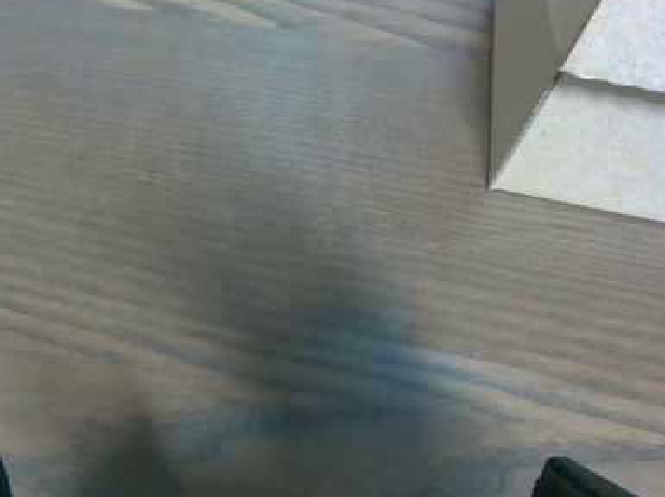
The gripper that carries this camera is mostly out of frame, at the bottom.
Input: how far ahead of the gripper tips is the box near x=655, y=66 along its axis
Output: 0.109 metres
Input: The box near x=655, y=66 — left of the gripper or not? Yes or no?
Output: no
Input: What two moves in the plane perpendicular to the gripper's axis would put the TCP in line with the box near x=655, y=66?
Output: right: 0.118 metres and up: 0.059 metres
